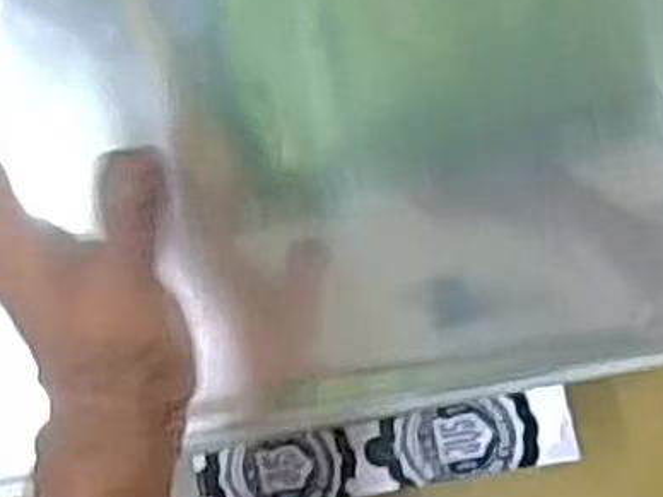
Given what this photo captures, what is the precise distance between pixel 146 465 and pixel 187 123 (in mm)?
387

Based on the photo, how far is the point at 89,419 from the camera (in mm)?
335

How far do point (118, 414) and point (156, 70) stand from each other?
387mm

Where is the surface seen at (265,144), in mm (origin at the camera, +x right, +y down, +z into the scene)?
(-42, -66, 716)

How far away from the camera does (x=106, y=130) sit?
0.687 metres

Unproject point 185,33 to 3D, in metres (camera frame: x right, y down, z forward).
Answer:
(-0.090, -0.132, 0.685)

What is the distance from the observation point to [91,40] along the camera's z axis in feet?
2.182

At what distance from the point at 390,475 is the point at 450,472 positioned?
25 mm

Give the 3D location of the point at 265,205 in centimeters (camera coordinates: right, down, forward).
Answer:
(-4.3, -2.8, 72.6)

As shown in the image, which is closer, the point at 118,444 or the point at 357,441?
the point at 118,444

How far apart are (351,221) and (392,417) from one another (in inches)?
10.70

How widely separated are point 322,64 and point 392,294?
0.158 metres

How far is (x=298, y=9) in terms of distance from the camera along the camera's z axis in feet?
2.286

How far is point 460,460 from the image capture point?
479mm

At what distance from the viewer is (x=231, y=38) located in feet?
2.273

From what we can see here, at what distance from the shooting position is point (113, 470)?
33.9 cm

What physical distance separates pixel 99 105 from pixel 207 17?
85 mm

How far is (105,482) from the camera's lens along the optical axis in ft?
1.113

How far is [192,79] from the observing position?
0.696 m
